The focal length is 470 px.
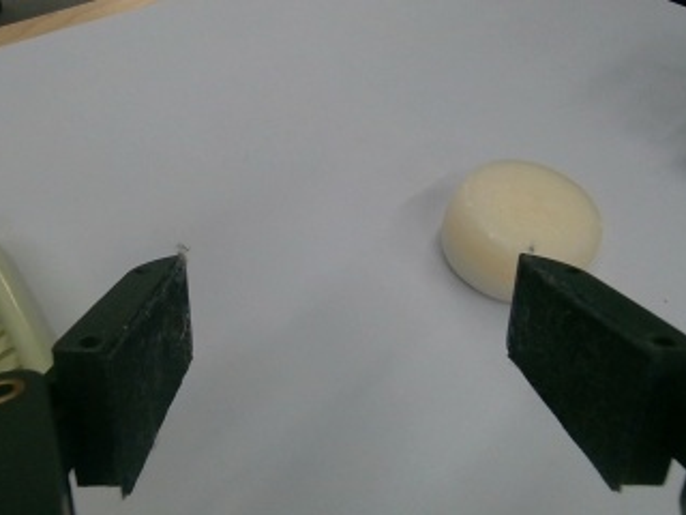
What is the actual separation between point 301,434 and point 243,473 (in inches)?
0.98

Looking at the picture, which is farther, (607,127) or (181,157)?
(607,127)

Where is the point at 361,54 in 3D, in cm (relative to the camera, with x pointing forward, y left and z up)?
(33.6, -1.2, 14.5)

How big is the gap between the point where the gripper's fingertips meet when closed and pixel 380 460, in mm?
90

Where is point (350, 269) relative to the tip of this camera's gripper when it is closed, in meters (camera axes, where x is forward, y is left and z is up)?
(0.109, -0.003, 0.002)

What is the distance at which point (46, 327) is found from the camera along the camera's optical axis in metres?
0.19

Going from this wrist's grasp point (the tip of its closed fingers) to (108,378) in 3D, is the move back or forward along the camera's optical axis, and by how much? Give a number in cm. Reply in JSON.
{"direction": "back", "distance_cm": 5.1}

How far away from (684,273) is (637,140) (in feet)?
0.34

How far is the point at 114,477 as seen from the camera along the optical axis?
0.07 meters

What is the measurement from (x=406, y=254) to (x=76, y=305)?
0.15 m

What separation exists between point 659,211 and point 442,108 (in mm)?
135

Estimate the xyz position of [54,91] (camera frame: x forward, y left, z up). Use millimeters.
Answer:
(281, 184, 106)

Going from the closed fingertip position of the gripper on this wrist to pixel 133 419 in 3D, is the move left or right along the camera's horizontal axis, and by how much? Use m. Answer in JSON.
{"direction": "left", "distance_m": 0.033}

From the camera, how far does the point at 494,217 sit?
205 mm

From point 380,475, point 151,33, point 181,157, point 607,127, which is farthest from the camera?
point 151,33

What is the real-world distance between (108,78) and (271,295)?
0.20 meters

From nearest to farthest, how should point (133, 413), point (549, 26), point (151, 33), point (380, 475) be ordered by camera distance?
point (133, 413) → point (380, 475) → point (151, 33) → point (549, 26)

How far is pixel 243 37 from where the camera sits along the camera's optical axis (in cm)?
33.7

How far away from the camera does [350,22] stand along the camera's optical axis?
1.188 ft

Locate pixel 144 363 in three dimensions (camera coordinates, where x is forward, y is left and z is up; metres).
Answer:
(0.074, 0.033, -0.018)

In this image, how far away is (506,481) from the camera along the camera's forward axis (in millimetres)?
173

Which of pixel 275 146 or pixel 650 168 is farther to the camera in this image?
pixel 650 168

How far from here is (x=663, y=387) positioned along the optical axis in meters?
0.07

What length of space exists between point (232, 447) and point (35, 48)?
31.2 centimetres

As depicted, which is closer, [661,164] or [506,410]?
[506,410]

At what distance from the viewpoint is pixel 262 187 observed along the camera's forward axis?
24.8 cm

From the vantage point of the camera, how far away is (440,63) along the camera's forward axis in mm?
338
